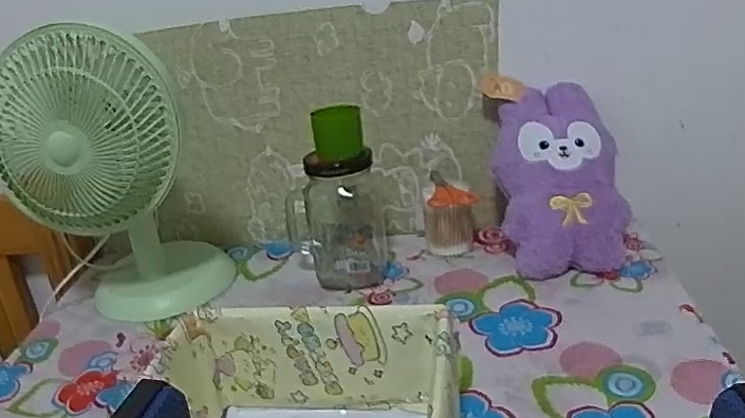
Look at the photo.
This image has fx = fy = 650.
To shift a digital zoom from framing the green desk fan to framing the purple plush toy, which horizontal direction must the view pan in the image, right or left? right
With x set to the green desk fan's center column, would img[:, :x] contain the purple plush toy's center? no
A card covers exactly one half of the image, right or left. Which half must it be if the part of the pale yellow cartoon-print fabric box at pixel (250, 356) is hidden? left
